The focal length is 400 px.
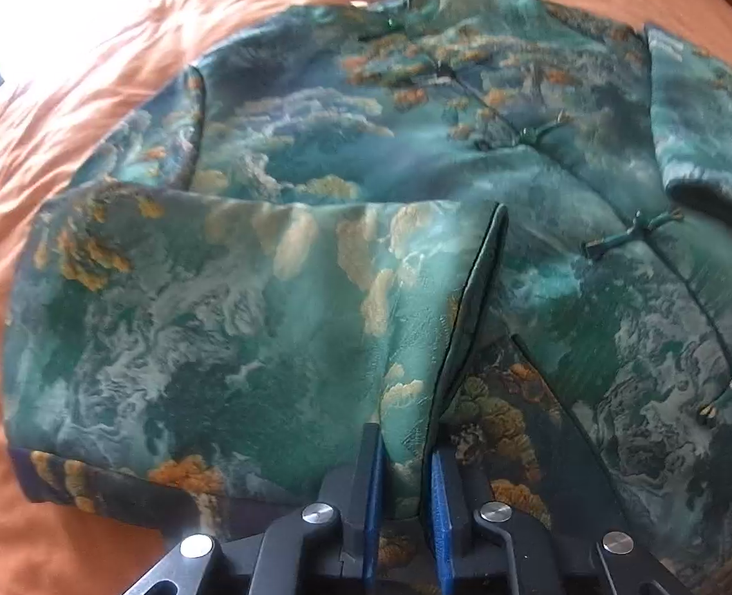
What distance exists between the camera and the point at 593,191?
192 millimetres

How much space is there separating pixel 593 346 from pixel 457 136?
0.152 metres

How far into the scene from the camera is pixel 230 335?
5.88 inches

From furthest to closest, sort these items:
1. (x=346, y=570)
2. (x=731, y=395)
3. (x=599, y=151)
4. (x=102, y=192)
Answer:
(x=599, y=151) → (x=102, y=192) → (x=731, y=395) → (x=346, y=570)

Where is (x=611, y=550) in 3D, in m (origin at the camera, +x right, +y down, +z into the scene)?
(0.048, 0.049, 0.055)

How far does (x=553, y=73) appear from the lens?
266 millimetres

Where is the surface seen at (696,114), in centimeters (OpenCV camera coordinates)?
(26.9, -16.5, 22.0)

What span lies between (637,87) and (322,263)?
33.1 cm

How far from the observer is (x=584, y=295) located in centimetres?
15.1

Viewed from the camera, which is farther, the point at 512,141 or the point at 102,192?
the point at 512,141

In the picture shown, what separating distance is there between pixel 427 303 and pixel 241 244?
0.086 meters

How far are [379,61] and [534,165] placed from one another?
0.543 ft

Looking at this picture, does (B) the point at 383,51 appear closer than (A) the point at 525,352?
No

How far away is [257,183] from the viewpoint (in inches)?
8.45

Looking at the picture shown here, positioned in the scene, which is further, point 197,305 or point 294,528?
point 197,305

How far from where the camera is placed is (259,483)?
0.124 meters

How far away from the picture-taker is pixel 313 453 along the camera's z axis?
4.96 inches

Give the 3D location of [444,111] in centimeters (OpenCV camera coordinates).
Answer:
(5.1, -12.8, 24.6)

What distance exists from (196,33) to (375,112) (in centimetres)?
35.9

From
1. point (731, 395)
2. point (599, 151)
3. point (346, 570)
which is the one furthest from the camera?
point (599, 151)

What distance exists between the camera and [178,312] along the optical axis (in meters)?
0.155

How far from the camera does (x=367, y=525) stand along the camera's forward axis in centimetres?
7.4

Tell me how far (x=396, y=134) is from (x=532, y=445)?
0.626ft
